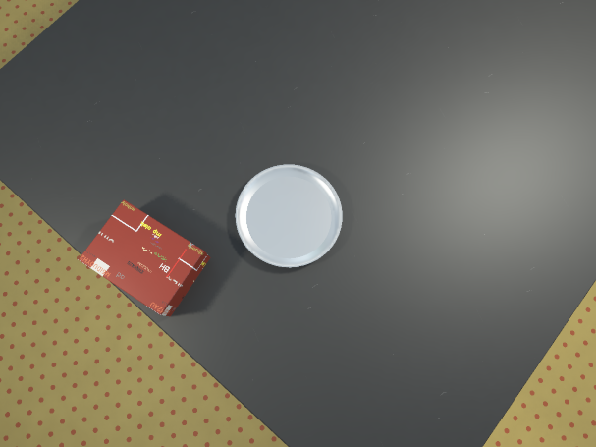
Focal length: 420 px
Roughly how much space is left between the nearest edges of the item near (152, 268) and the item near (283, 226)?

~0.052 metres

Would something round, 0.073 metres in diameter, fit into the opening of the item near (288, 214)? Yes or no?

Yes

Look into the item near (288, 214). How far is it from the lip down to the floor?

~0.012 metres

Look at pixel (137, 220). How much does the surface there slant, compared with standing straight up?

~90°

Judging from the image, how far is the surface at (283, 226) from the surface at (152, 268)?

~0.196 metres

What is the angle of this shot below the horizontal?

~75°

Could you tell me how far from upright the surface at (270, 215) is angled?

~90°

